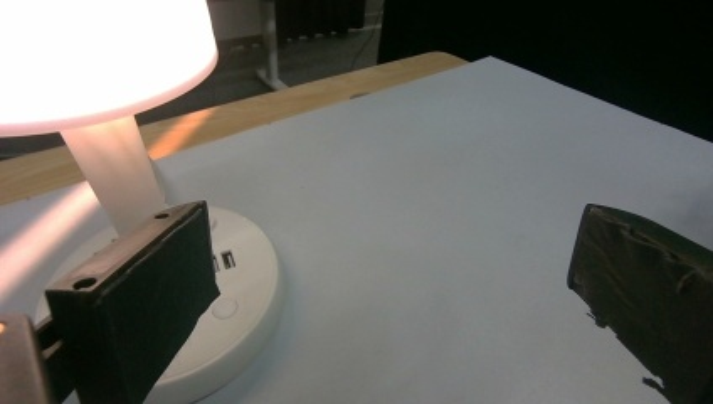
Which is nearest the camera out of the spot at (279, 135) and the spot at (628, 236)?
The spot at (628, 236)
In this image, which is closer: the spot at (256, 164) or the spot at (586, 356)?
The spot at (586, 356)
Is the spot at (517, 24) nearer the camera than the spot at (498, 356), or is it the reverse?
The spot at (498, 356)
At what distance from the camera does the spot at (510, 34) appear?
~34.7 inches
